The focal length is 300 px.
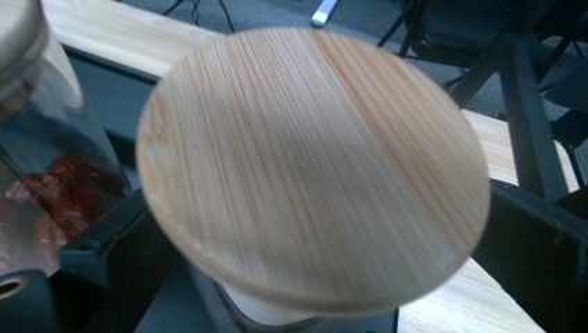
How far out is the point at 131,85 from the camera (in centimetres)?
34.6

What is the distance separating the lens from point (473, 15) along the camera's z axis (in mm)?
988

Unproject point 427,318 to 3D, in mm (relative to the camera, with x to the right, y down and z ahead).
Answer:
(112, 127, 249)

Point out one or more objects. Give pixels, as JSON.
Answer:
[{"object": "jar", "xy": [312, 167]}]

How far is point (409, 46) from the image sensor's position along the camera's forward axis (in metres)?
0.974

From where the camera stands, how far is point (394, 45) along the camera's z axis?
1566mm

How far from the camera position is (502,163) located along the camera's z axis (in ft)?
1.159

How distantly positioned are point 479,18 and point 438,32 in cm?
21.2

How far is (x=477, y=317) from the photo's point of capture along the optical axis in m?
0.260

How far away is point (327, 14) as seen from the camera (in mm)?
1797

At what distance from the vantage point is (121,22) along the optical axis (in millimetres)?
405

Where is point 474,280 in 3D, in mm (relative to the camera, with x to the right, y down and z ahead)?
(169, 107, 279)

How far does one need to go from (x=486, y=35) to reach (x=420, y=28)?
0.212 metres

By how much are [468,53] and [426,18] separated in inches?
6.63
